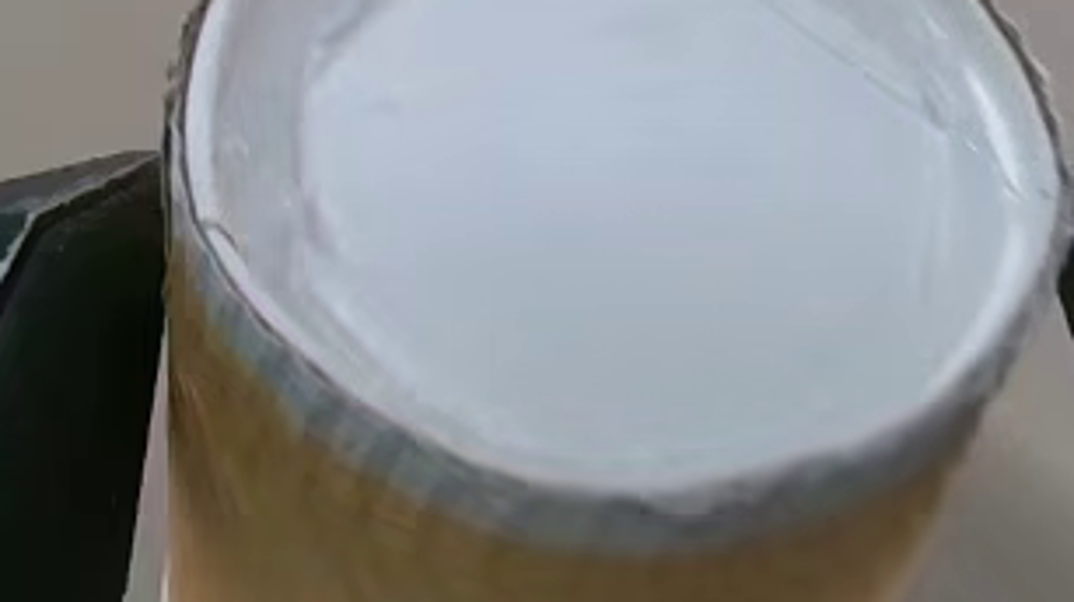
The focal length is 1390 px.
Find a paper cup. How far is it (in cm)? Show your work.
Location: (624, 183)
Opposite edges: (169, 171), (972, 416)
Apparent span = √((972 - 169)² + (416 - 171)²) = 840 px
True span ≈ 4.7 cm
Depth = focal length · true span / apparent span = 1390 · 4.7 / 840 = 7.8 cm
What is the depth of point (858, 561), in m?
0.080
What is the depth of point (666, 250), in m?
0.080
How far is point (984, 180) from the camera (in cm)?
8.3
